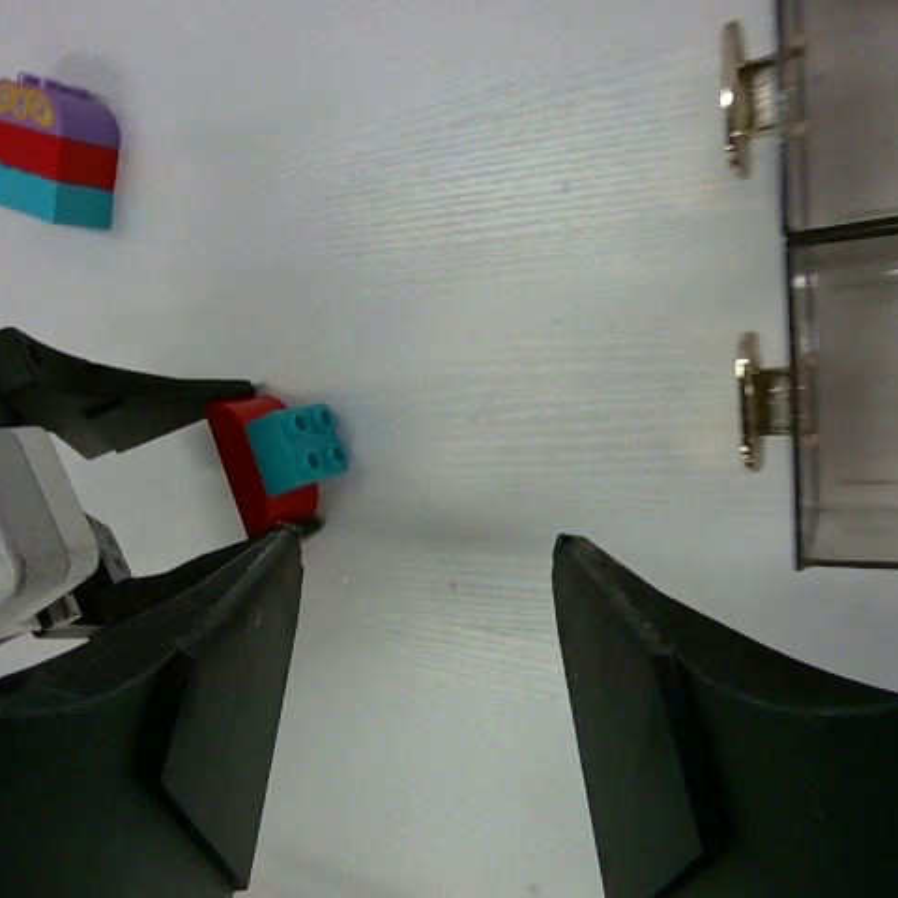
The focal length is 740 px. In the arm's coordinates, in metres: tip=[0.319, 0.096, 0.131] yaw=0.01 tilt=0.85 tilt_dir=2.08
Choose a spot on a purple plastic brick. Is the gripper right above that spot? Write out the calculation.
Purple plastic brick: pixel (42, 103)
Where the gripper would land: (605, 459)
Offset right in the picture ≈ -0.253 m
Offset up in the picture ≈ 0.152 m
Picture right, in the arm's axes = (cos(yaw), sin(yaw)) = (cos(0.01), sin(0.01)) = (1.000, 0.010)
Picture up, in the arm's axes = (-sin(yaw), cos(yaw)) = (-0.010, 1.000)
Move = offset right × picture right + offset up × picture up = -0.253 × (1.000, 0.010) + 0.152 × (-0.010, 1.000) = (-0.255, 0.149) m
Target = tip + move = (0.319, 0.096) + (-0.255, 0.149) = (0.064, 0.245) m
Length of the move = √((-0.255)² + 0.149²) = 0.295 m
Lined up (within 0.02 m)? 0.295 ≥ 0.02, so no
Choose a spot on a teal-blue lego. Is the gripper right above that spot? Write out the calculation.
Teal-blue lego: pixel (300, 449)
Where the gripper would land: (605, 459)
Offset right in the picture ≈ -0.115 m
Offset up in the picture ≈ -0.001 m
Picture right, in the arm's axes = (cos(yaw), sin(yaw)) = (cos(0.01), sin(0.01)) = (1.000, 0.010)
Picture up, in the arm's axes = (-sin(yaw), cos(yaw)) = (-0.010, 1.000)
Move = offset right × picture right + offset up × picture up = -0.115 × (1.000, 0.010) + (-0.001) × (-0.010, 1.000) = (-0.115, -0.002) m
Target = tip + move = (0.319, 0.096) + (-0.115, -0.002) = (0.204, 0.094) m
Length of the move = √((-0.115)² + (-0.002)²) = 0.115 m
Lined up (within 0.02 m)? 0.115 ≥ 0.02, so no
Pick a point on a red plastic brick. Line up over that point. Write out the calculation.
Red plastic brick: pixel (66, 159)
Where the gripper would land: (605, 459)
Offset right in the picture ≈ -0.245 m
Offset up in the picture ≈ 0.126 m
Picture right, in the arm's axes = (cos(yaw), sin(yaw)) = (cos(0.01), sin(0.01)) = (1.000, 0.010)
Picture up, in the arm's axes = (-sin(yaw), cos(yaw)) = (-0.010, 1.000)
Move = offset right × picture right + offset up × picture up = -0.245 × (1.000, 0.010) + 0.126 × (-0.010, 1.000) = (-0.246, 0.124) m
Target = tip + move = (0.319, 0.096) + (-0.246, 0.124) = (0.073, 0.220) m
Length of the move = √((-0.246)² + 0.124²) = 0.275 m
Lined up already (within 0.02 m)? 0.275 ≥ 0.02, so no
